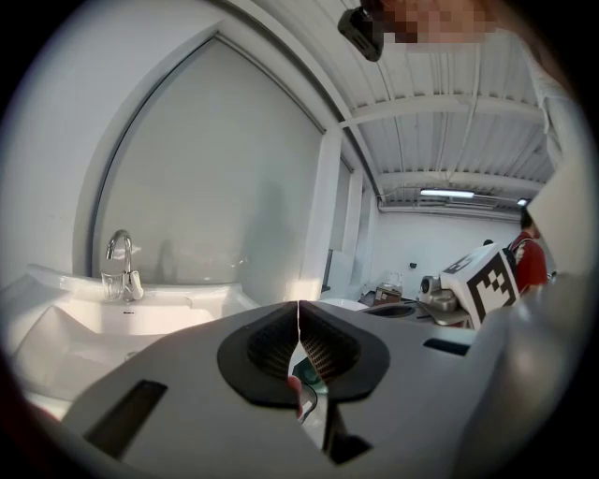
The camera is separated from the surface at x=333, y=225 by 71.3 inches.
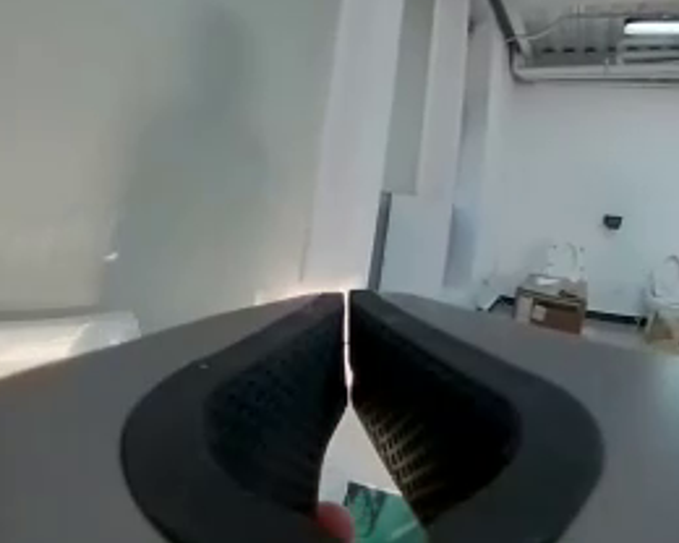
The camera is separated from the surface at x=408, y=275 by 87.8 inches.
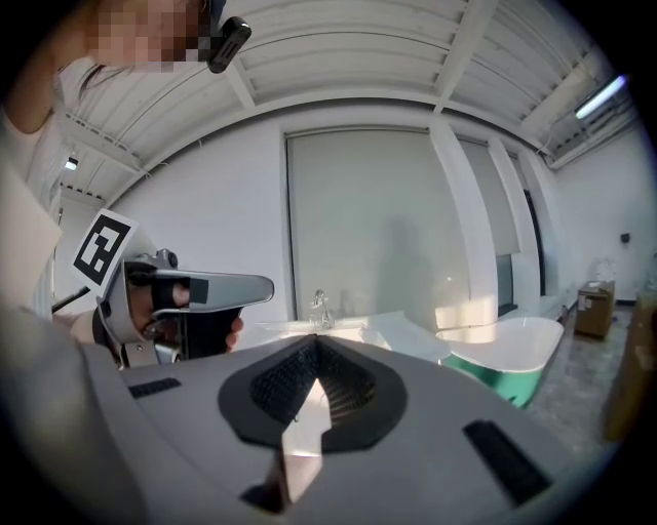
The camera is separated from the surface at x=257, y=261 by 39.4 inches.
